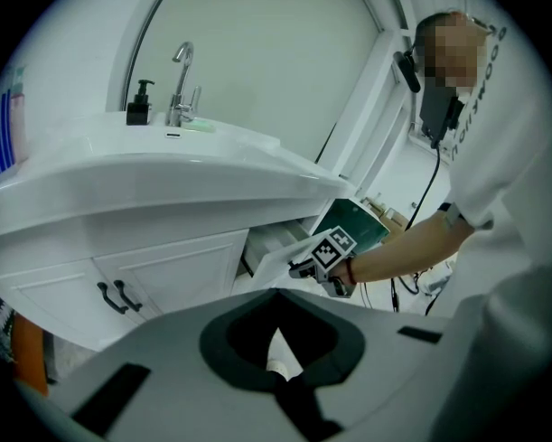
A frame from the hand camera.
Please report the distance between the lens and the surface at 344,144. ~114.9cm
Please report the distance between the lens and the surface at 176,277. ~24.0cm
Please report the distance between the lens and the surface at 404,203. ~286.6cm
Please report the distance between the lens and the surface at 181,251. ~21.0cm
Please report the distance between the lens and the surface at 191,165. ~11.0cm
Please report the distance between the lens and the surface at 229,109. ~60.4cm
